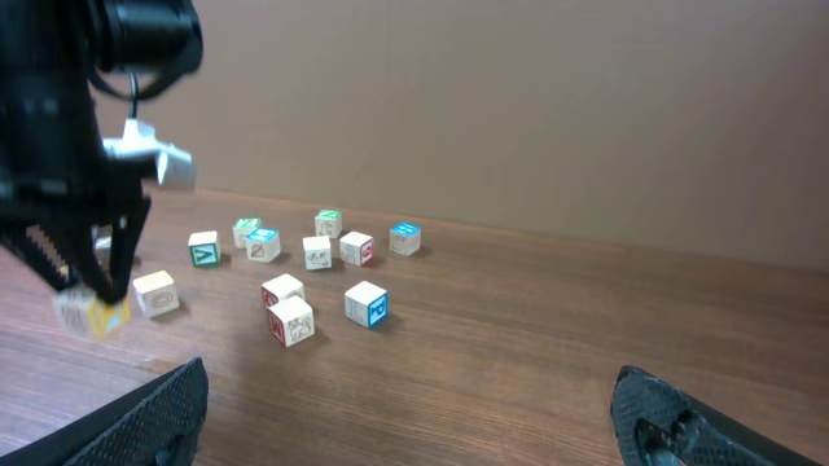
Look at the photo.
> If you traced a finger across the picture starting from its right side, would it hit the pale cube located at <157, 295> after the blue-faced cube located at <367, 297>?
yes
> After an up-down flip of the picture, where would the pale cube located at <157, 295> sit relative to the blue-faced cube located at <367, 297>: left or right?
left
